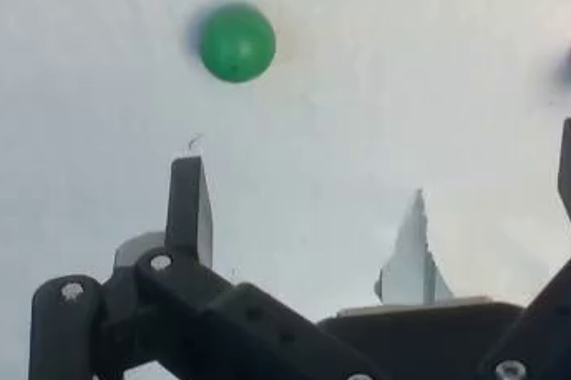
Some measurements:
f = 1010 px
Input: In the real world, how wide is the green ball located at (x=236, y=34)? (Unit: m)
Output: 0.041
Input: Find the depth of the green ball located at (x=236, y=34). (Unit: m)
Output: 0.558
